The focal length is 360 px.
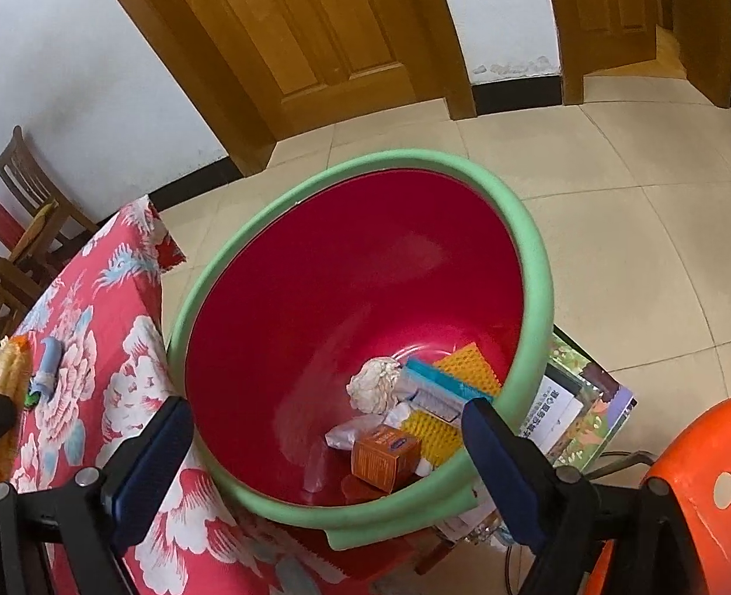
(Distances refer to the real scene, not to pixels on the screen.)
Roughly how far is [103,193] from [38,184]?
15.59 inches

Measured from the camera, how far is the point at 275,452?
0.282 meters

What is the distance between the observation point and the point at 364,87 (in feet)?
4.191

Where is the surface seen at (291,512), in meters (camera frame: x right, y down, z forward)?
(-0.033, 0.102, 0.145)

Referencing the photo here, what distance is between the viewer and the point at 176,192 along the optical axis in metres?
1.491

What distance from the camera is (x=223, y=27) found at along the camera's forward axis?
3.369 feet

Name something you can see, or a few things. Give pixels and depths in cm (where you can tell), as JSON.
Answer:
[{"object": "white-and-blue medicine box", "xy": [434, 390]}, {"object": "crumpled white wad", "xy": [375, 385], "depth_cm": 39.2}, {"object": "red basin", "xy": [536, 277], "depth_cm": 14.7}, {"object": "orange carton", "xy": [384, 455], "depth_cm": 30.0}, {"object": "yellow textured sheet", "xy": [466, 367], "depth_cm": 38.1}]

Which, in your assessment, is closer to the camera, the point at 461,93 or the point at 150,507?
the point at 150,507

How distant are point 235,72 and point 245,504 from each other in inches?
61.18

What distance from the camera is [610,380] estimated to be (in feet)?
1.094

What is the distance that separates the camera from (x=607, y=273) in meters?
0.689

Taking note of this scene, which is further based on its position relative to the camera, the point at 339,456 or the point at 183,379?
the point at 339,456

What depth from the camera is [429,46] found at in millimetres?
1107

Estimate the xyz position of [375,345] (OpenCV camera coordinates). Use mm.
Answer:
(12, 56, 419)

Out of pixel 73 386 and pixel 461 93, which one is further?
pixel 461 93

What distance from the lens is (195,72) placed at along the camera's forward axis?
102.3 centimetres

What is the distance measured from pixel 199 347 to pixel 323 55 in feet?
4.427

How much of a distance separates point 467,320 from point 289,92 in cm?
134.6
